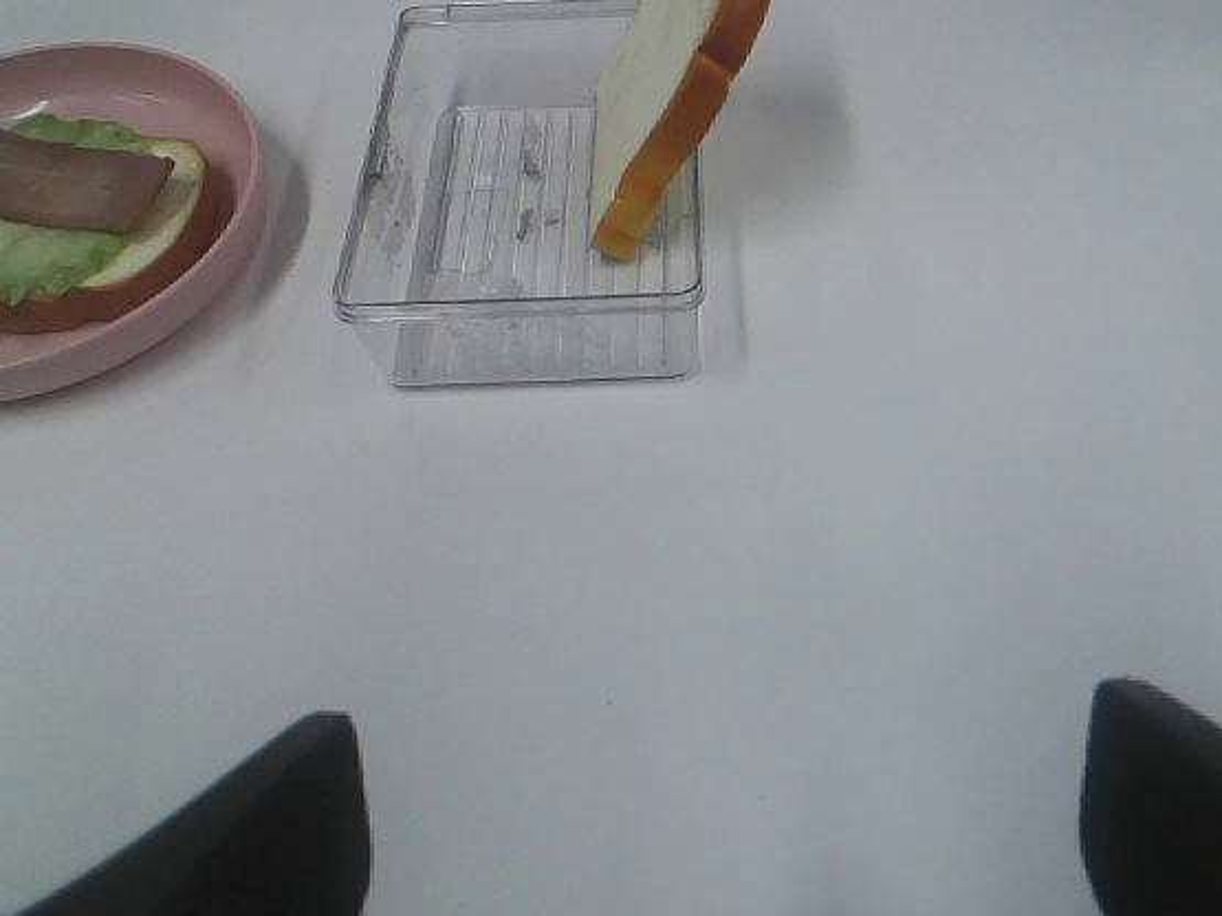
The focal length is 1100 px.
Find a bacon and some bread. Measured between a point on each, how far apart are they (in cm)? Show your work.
Bacon: pixel (56, 186), depth: about 45.1 cm
Bread: pixel (172, 232), depth: about 45.0 cm
Gap in the image plane: about 5.1 cm
Depth gap = 45.1 - 45.0 = 0.1 cm
Distance = sqrt(gap in the image plane^2 + depth gap^2) = sqrt(5.1^2 + 0.1^2) = 5.1 cm
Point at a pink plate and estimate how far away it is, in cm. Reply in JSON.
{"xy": [168, 97], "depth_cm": 51.3}
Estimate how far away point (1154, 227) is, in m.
0.47
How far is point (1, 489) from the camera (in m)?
0.41
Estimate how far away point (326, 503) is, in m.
0.40
